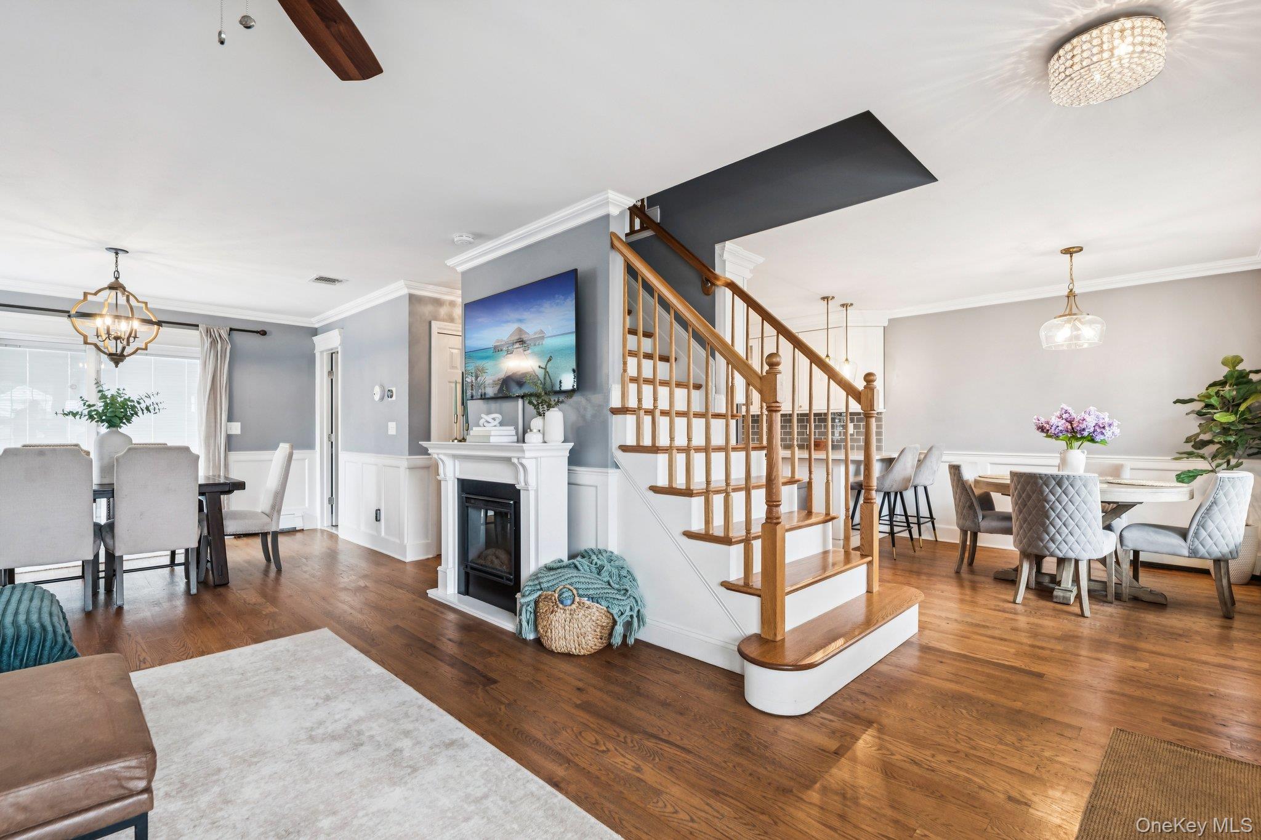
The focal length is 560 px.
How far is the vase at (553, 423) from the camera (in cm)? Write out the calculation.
Edge pixels: (553, 407), (553, 443)
True size ≈ 20.8 cm
Size in the image = 443 - 407 = 36 px
Depth = focal length * true size / size in the image = 560 * 20.8 / 36 = 323.6 cm
